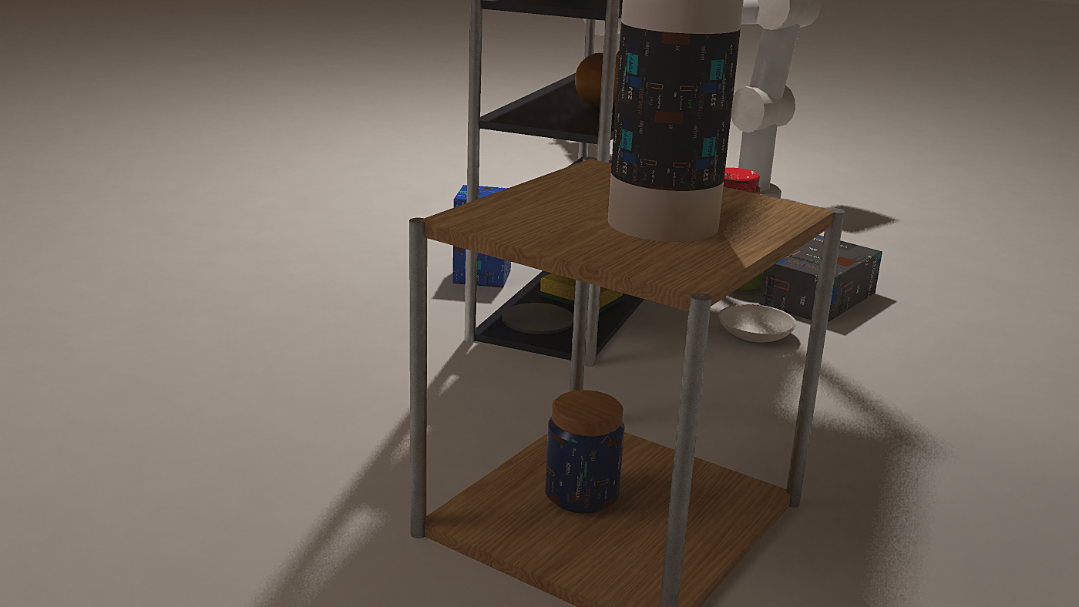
The real-world distance between the box at (801, 277) and the coaster at (537, 318) is approximately 0.36 metres.
Of the jar at (584, 451) and the box at (801, 277), the shallower in depth is the jar.
Looking at the spot at pixel (76, 95) and the bowl at (757, 322), what sits nearer the lens is the bowl at (757, 322).
The z-distance from the camera to the coaster at (537, 318) is 1.38 metres.
From the jar at (584, 451) to the bowl at (757, 322) it is 0.54 metres.
